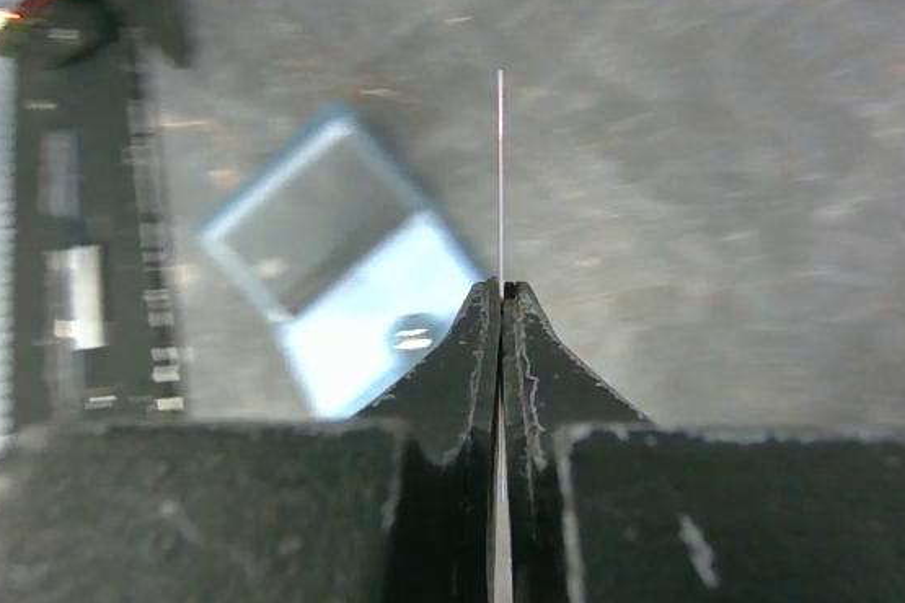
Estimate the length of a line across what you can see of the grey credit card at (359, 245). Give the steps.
Real size ≈ 10.4 cm
Edge pixels: (270, 323), (421, 192)
Size in the image = √((421 - 270)² + (323 - 192)²) = 200 px
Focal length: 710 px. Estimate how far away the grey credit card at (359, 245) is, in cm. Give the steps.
Distance from the camera = focal length · real size / size in the image = 710 · 10.4 / 200 = 36.9 cm
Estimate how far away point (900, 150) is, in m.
0.30
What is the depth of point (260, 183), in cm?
36.1
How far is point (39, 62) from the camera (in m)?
0.52
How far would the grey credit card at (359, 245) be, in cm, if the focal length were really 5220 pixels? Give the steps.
Distance from the camera = focal length · real size / size in the image = 5220 · 10.4 / 200 = 271.4 cm
